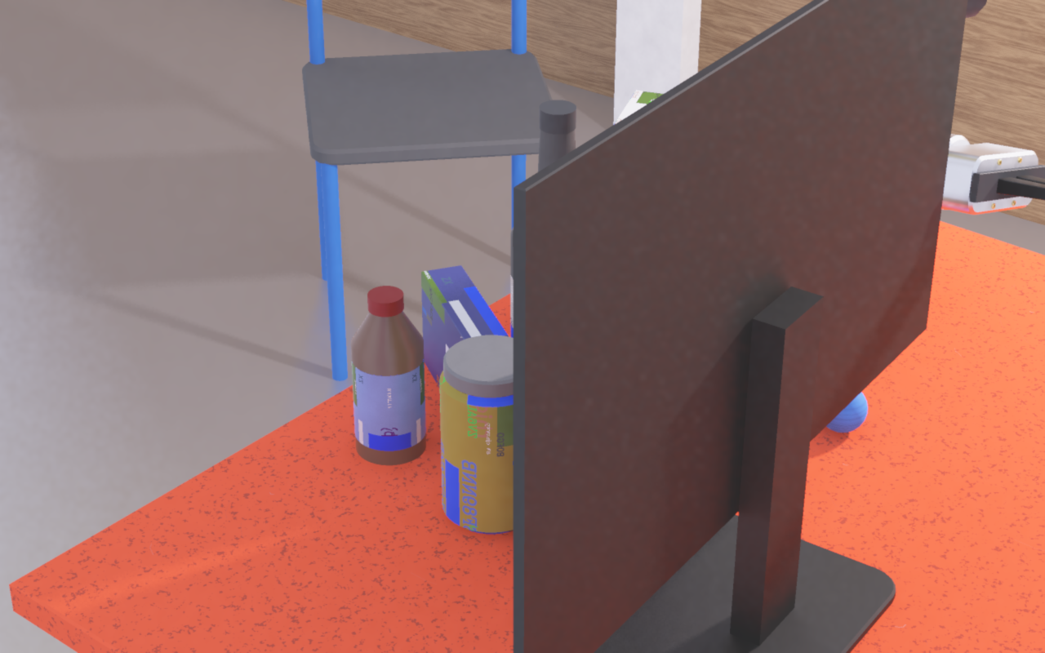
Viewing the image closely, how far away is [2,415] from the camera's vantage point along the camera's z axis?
11.106ft

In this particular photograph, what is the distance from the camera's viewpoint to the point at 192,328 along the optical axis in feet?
11.979

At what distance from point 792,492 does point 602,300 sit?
0.336 meters

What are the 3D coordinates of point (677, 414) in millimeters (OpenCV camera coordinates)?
(100, 57, 1243)

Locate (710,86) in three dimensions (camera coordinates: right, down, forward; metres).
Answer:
(0.112, -0.143, 1.146)

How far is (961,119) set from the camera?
159.55 inches

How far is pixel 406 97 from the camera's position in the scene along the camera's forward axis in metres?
3.451

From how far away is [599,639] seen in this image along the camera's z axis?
124.5 centimetres

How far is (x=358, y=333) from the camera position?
5.252 ft

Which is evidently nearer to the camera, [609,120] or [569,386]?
[569,386]

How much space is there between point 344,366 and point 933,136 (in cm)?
210.4

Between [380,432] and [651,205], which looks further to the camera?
[380,432]

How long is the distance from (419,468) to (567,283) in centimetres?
59.2

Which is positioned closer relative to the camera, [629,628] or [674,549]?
[674,549]

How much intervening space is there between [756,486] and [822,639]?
149 millimetres

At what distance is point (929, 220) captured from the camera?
1.533 metres

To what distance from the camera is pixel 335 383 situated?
3.483 m
